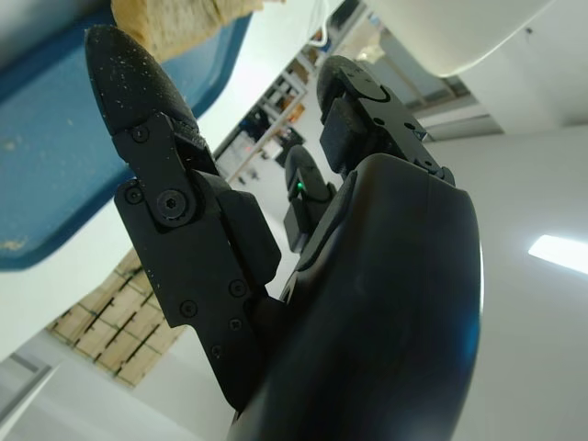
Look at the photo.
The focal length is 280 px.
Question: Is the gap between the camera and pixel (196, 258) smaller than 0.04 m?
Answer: no

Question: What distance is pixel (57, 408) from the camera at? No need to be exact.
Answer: 2.49 m

